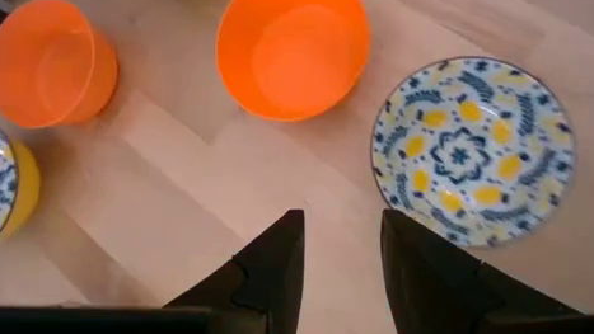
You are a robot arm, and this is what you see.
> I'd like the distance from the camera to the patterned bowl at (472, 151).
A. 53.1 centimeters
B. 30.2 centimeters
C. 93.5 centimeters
B
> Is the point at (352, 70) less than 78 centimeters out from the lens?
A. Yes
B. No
A
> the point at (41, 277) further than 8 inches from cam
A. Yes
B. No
A
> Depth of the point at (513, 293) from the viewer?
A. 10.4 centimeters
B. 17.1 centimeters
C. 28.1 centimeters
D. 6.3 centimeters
D
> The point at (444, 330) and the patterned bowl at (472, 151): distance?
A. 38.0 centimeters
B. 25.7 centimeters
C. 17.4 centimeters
B
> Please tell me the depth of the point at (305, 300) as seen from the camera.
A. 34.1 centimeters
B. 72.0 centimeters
A
